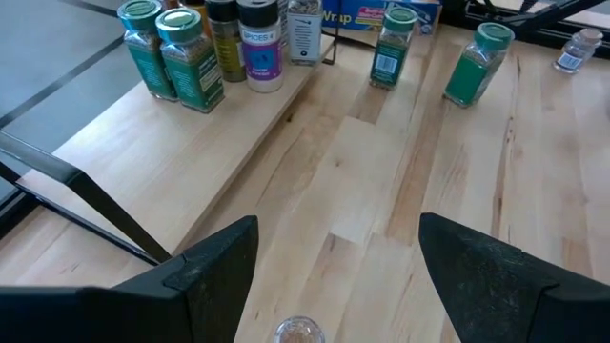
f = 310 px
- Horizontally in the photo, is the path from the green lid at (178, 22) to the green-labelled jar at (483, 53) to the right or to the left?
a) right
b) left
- a
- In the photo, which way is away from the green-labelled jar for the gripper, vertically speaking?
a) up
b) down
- b
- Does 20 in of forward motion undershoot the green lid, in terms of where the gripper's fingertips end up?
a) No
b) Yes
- a
